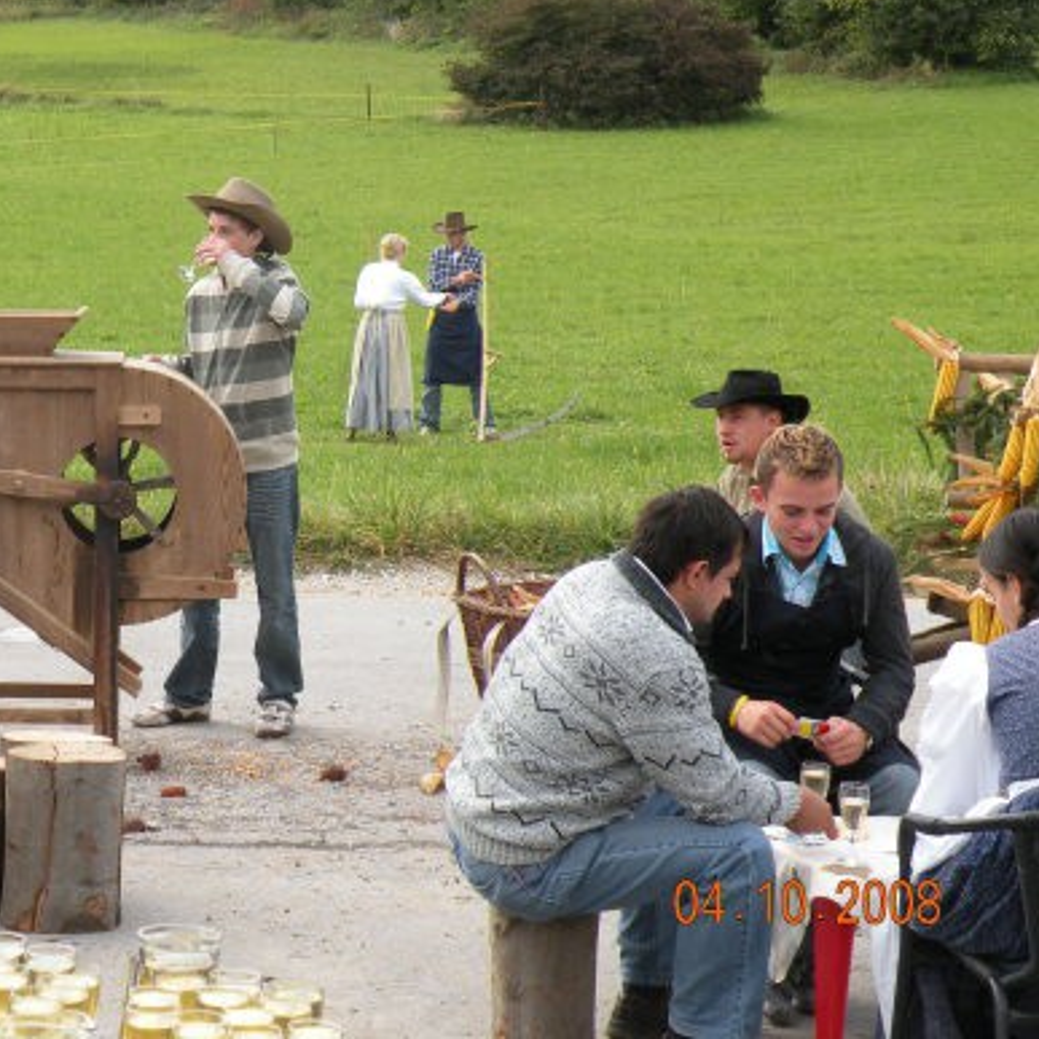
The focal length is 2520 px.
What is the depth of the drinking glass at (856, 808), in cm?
608.2
